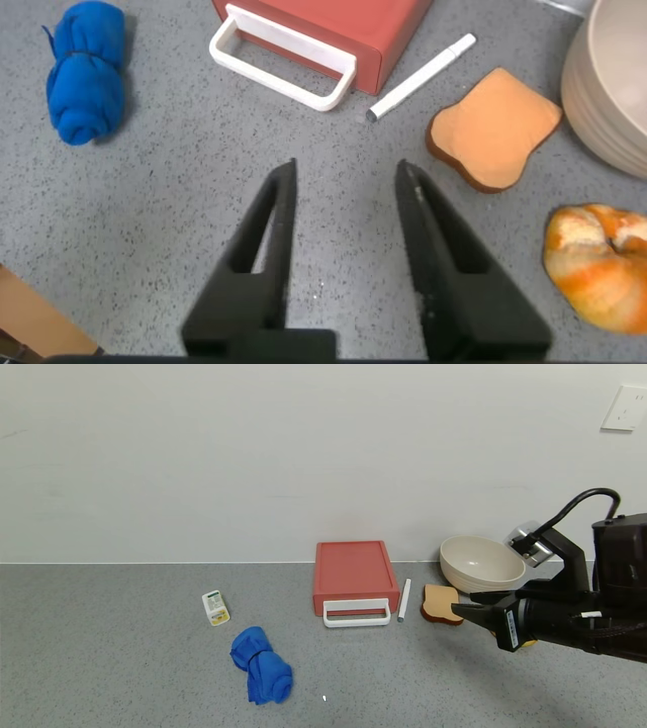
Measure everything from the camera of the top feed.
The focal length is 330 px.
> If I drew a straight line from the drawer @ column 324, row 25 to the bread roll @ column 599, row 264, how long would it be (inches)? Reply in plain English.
~11.8 inches
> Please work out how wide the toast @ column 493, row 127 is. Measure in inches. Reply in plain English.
That'd be about 3.3 inches.
